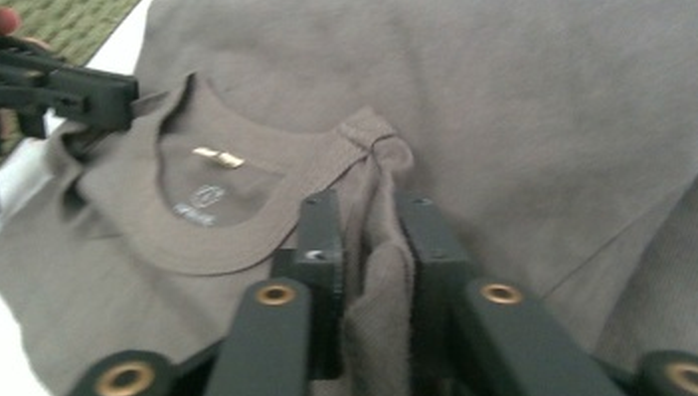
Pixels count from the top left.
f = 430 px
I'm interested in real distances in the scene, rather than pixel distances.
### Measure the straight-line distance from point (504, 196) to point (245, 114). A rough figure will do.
About 12cm

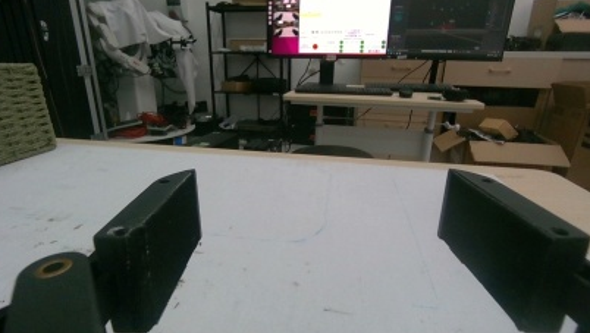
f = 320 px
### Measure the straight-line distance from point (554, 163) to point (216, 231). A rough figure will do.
About 218cm

